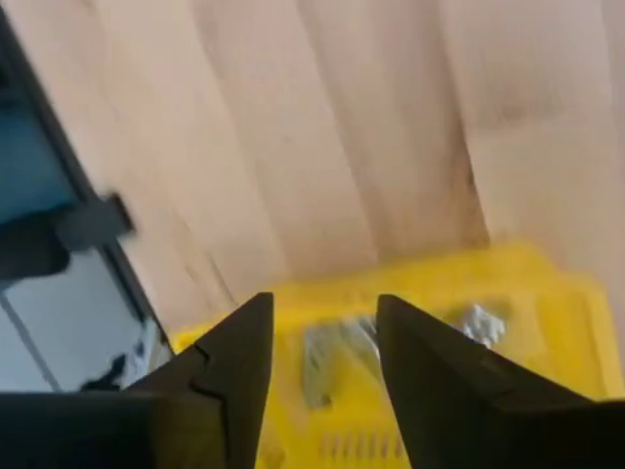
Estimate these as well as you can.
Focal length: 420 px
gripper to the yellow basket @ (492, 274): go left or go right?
Right.

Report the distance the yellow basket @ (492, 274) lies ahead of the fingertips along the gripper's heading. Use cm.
About 3.6 cm.

